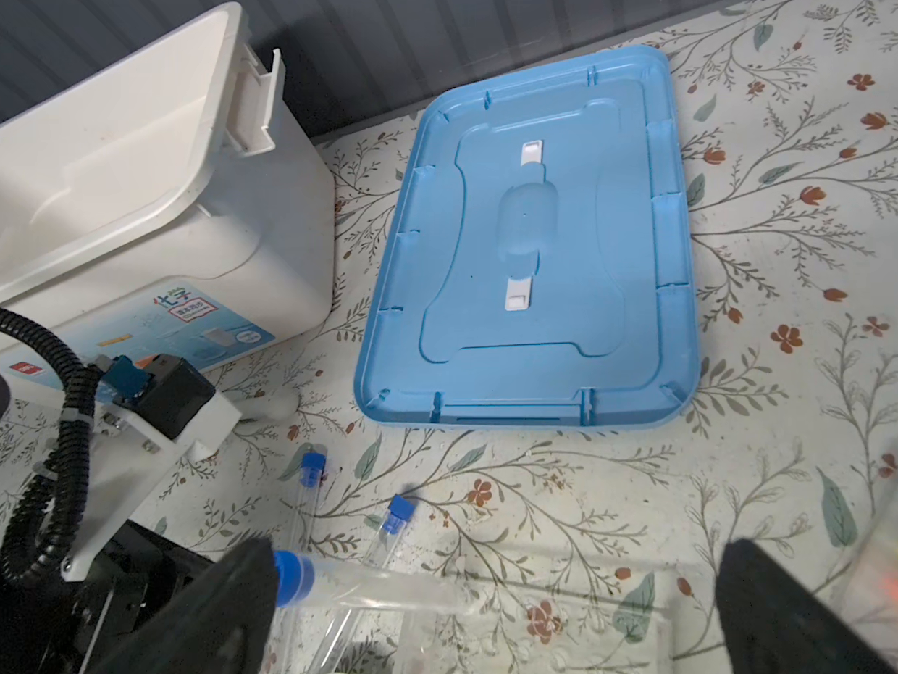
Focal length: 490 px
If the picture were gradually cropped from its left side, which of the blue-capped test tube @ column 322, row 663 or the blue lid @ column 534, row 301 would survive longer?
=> the blue lid
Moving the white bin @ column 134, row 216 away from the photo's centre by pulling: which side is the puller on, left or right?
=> left
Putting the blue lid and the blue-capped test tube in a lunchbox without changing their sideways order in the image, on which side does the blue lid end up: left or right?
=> right
